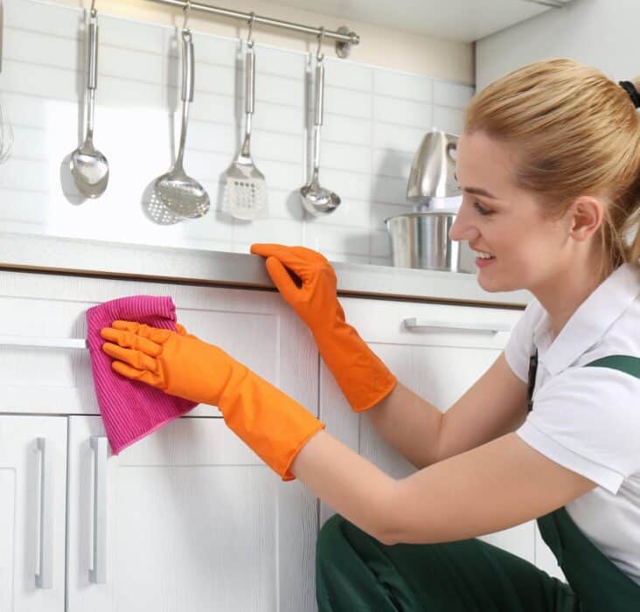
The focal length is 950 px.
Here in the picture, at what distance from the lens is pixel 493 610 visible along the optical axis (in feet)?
4.62

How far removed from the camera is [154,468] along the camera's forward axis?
135 cm

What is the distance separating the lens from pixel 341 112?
88.2 inches

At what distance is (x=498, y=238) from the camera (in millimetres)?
1262

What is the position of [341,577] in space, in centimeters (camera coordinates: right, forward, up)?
(3, 136, -39)

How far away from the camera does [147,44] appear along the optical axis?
202cm

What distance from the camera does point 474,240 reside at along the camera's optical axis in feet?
4.26

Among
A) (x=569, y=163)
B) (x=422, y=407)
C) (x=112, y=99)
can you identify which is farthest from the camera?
(x=112, y=99)

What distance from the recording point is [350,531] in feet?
4.66

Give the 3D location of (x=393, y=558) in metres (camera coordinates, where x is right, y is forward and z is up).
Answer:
(0.11, 1.40, -0.37)

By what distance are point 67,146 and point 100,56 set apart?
0.68 feet

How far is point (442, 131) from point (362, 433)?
1.00m

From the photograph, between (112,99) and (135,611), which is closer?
(135,611)

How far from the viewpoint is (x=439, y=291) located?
1583 mm

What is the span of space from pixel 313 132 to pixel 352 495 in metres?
1.15

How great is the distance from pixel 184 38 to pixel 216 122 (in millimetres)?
191

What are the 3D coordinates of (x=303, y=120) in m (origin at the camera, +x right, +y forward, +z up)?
(-0.04, 2.19, 0.43)

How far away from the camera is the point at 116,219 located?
77.5 inches

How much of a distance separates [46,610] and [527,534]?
836 millimetres

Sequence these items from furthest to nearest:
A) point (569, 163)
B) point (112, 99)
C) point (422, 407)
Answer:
point (112, 99)
point (422, 407)
point (569, 163)

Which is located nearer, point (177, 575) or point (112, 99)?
point (177, 575)

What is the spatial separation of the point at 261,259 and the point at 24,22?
33.8 inches

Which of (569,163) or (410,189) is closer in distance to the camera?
(569,163)
